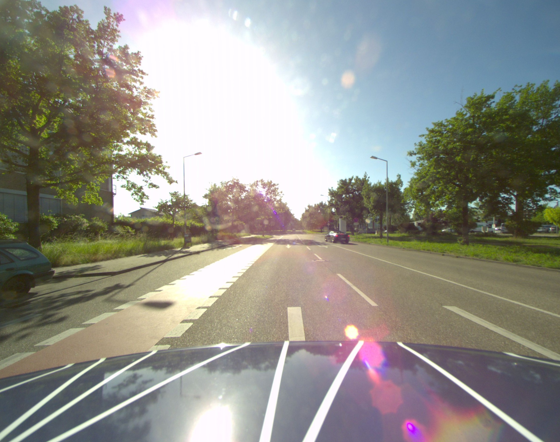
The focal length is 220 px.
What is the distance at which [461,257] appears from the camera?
11.8 m

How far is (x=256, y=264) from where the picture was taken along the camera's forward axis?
1070 centimetres

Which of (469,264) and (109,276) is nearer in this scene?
(109,276)

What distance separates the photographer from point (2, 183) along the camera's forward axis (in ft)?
53.7

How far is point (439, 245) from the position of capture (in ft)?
56.1

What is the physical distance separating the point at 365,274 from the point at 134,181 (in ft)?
55.2

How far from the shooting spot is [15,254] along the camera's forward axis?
18.9 feet

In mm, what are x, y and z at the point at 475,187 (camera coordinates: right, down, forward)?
(10280, -1740, 11259)

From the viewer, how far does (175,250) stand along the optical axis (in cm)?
1753

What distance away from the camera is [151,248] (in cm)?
1571

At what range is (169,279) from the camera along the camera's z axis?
26.0ft

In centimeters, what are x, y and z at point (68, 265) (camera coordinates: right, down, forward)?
(-943, 201, 1011)

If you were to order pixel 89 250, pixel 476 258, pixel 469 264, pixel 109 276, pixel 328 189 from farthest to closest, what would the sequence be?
pixel 328 189 > pixel 89 250 > pixel 476 258 > pixel 469 264 > pixel 109 276

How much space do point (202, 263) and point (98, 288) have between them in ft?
15.6

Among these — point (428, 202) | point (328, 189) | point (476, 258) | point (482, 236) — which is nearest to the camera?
point (476, 258)

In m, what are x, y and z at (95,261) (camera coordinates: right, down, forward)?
(-9.24, 2.05, 11.32)

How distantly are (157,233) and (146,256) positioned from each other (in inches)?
484

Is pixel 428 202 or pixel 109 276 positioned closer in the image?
pixel 109 276

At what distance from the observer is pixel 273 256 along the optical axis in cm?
1340

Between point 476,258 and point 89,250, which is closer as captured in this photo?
point 476,258

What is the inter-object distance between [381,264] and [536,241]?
17.6 metres

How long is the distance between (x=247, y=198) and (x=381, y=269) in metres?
37.8

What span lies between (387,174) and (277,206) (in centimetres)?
2146
